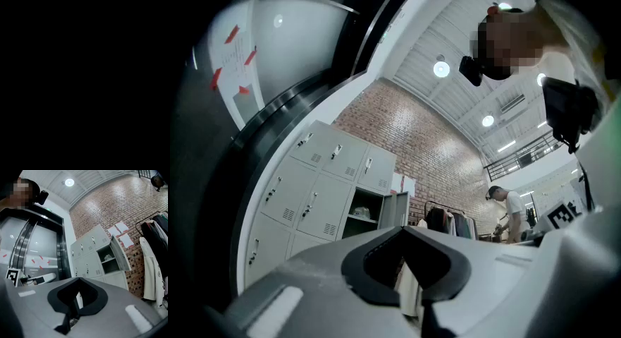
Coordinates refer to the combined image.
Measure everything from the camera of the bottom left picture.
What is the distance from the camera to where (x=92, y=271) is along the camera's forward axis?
0.827 metres

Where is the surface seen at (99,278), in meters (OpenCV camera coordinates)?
(0.255, 0.384, 0.727)

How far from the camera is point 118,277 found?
572mm

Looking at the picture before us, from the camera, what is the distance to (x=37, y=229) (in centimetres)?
91.3

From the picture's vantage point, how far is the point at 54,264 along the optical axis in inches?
38.57

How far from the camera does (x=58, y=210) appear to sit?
1.861 meters

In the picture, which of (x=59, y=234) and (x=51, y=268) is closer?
(x=51, y=268)

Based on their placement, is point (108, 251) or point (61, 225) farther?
point (61, 225)

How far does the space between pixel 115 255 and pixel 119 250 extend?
6.73 inches

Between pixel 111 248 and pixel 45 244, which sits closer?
pixel 111 248

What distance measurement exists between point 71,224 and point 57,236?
114.3 cm

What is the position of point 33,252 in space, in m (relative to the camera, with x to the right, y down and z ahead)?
(-1.022, -0.035, 0.713)

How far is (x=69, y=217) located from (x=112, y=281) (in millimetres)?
3296

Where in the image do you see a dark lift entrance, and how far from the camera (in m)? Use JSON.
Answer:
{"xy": [39, 255], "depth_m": 0.800}

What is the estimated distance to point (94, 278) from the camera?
2.543 feet

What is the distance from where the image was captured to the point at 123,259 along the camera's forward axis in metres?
0.444

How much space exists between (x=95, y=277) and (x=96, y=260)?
273 mm

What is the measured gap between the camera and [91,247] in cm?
91.1
